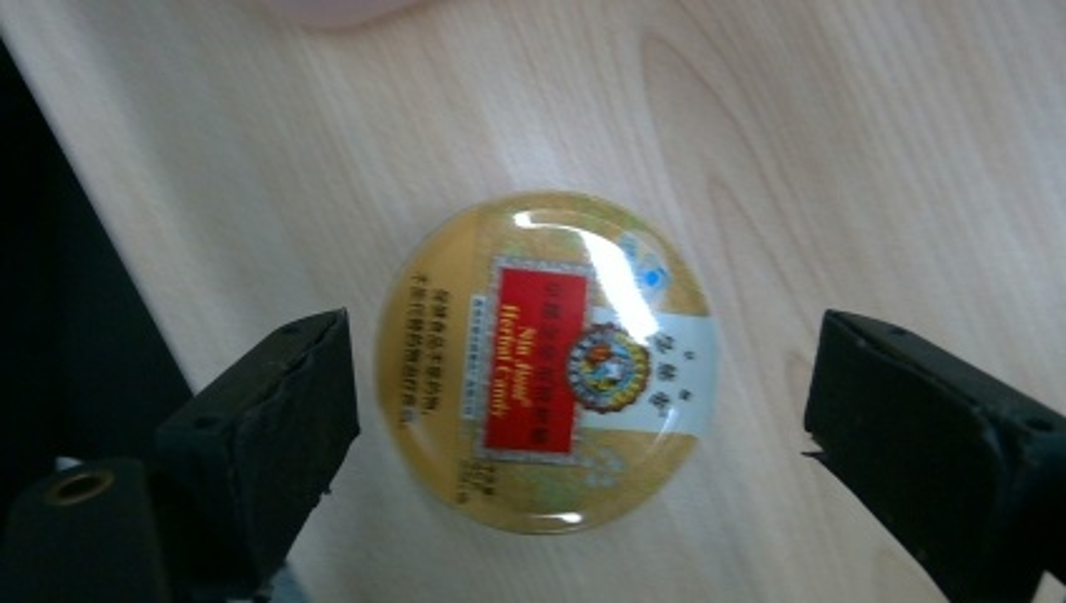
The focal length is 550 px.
how wide is the tin at column 549, row 363, more than 10 cm?
A) No
B) Yes
A
